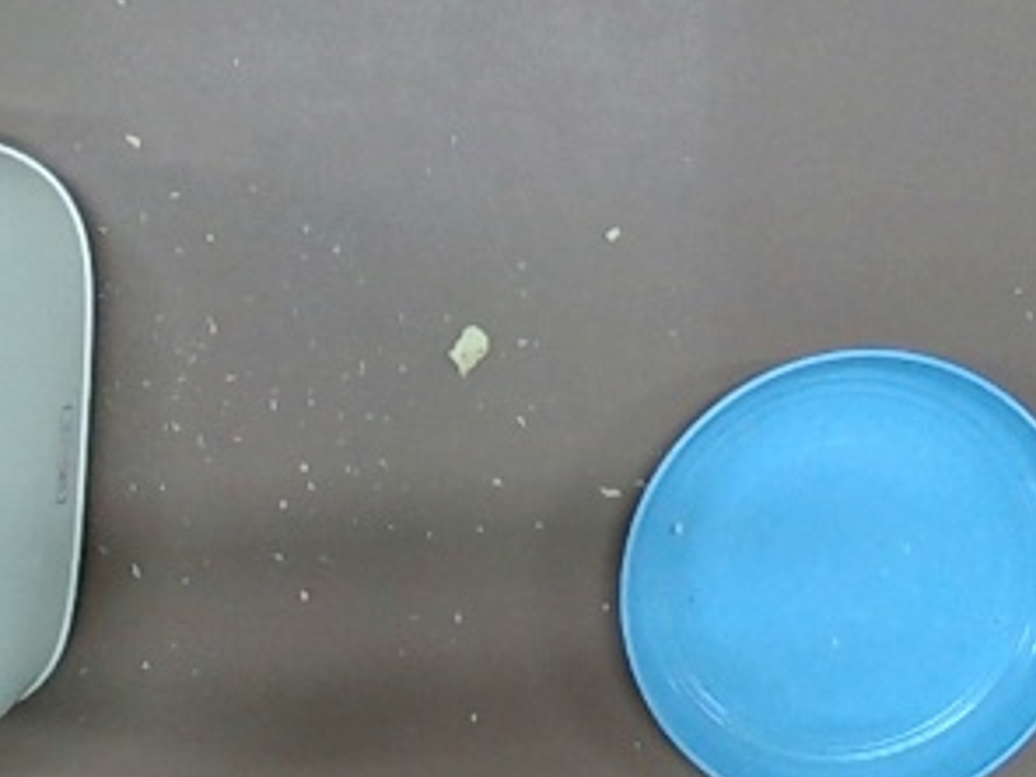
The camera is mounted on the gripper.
Query: need width of the blue plate located at x=859, y=568
Report lengths in m. Roughly is fine. Digits only.
Result: 0.20
Query: What's the camera's distance to the blue plate located at x=859, y=568 in m? Roughly is fine. Digits only.
Result: 0.57
